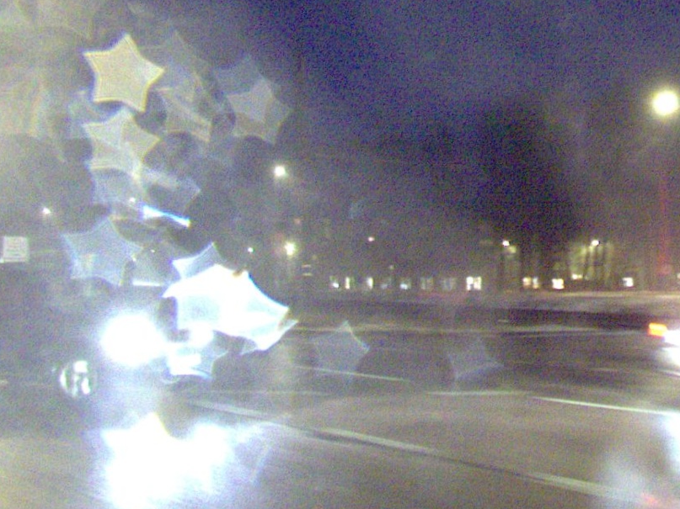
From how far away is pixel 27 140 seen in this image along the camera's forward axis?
49.3 metres

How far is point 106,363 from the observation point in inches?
433

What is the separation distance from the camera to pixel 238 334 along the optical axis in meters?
24.8

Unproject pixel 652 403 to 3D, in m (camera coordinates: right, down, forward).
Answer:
(3.70, 1.73, 9.49)

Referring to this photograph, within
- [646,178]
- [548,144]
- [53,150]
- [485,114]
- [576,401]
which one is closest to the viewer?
[576,401]

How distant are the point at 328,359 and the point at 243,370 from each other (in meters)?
2.35

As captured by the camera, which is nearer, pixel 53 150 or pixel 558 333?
pixel 558 333

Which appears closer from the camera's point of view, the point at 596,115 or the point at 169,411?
the point at 169,411

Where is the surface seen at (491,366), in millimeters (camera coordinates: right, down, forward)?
(2688, 1933, 14661)

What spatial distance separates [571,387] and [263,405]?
4292mm

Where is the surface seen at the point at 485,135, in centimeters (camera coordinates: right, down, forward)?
(1326, -1057, 7562)

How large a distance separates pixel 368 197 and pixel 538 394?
68.7 meters

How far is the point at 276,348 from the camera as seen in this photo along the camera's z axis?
1972cm

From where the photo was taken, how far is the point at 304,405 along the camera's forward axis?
10738 mm

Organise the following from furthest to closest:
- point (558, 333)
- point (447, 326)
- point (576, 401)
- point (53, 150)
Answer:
point (53, 150) → point (447, 326) → point (558, 333) → point (576, 401)

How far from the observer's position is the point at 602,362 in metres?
15.1

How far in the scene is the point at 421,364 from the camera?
611 inches

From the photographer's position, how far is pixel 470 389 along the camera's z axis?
1168cm

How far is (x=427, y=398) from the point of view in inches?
424

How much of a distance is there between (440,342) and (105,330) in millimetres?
10845

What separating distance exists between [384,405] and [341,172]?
224 feet

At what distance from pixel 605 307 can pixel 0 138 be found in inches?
1314

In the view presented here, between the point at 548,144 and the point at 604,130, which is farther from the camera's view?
the point at 548,144
